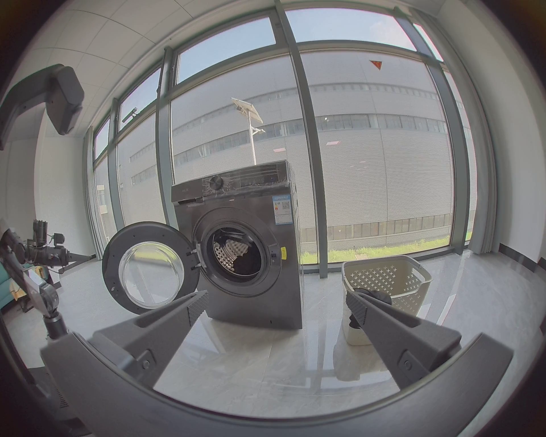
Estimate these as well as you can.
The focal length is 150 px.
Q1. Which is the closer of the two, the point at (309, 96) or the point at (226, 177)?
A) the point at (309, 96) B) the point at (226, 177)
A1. B

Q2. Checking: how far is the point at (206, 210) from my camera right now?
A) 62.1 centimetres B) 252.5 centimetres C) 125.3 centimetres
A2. A

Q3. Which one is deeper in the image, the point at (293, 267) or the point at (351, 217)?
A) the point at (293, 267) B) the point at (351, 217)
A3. B

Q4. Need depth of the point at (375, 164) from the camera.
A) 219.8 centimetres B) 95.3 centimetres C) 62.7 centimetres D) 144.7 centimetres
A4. B

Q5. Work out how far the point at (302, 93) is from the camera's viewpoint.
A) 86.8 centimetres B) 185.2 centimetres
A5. A

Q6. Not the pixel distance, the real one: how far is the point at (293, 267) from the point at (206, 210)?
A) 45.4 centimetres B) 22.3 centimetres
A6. A

